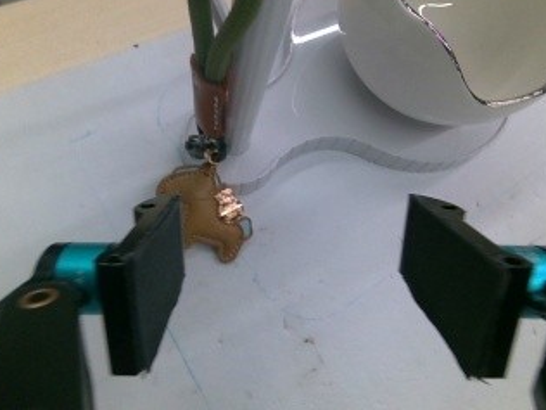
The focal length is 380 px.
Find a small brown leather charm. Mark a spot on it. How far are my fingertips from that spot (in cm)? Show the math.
Where the fingertips would meet: pixel (289, 227), depth ≈ 11.4 cm
Small brown leather charm: pixel (218, 225), depth ≈ 20.4 cm
Forward = object depth - fingertip depth = 20.4 - 11.4 = 9.0 cm
Right of the fingertips ≈ -3.1 cm
Down from the fingertips ≈ 0.5 cm
Distance = sqrt(forward^2 + right^2 + down^2) = sqrt(9.0^2 + (-3.1)^2 + 0.5^2) = 9.5 cm
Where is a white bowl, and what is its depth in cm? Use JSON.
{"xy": [508, 40], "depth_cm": 23.5}
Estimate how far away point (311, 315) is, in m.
0.208
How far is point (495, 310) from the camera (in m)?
0.072
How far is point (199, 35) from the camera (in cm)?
13.0
